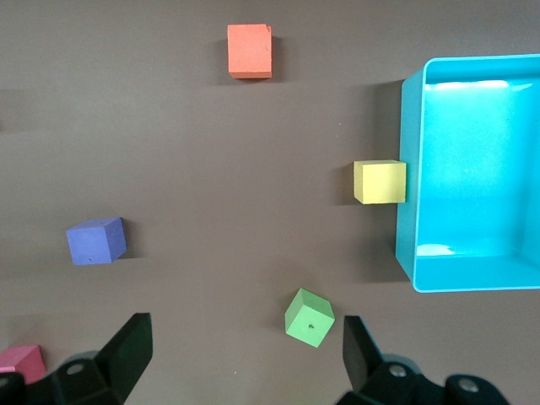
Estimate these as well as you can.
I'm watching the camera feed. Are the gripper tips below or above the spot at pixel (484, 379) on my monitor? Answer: The gripper tips appear above the spot at pixel (484, 379) in the frame.
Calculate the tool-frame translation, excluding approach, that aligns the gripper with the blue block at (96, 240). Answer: The gripper should go 0.262 m left and 0.039 m down.
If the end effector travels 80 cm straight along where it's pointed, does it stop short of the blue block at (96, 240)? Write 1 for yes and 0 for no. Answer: 0
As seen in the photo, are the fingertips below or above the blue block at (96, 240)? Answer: The fingertips appear below the blue block at (96, 240) in the photo.
